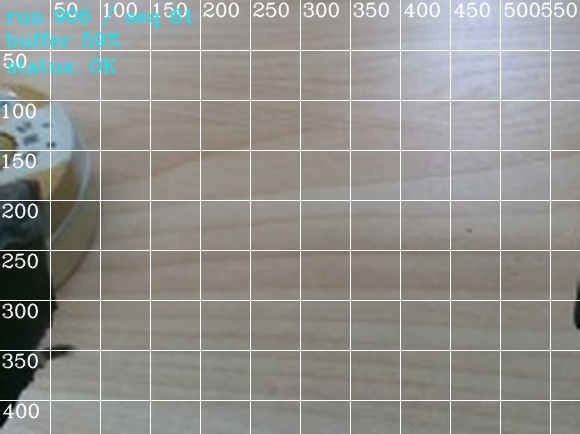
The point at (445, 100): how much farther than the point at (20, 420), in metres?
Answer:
0.054 meters
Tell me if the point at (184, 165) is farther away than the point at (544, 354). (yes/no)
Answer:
yes
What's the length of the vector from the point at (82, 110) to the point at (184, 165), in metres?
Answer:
0.047 meters
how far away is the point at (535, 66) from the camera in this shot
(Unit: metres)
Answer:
0.199 meters
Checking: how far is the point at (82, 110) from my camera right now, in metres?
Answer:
0.208 meters
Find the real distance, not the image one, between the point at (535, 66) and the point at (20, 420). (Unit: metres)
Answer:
0.165 meters
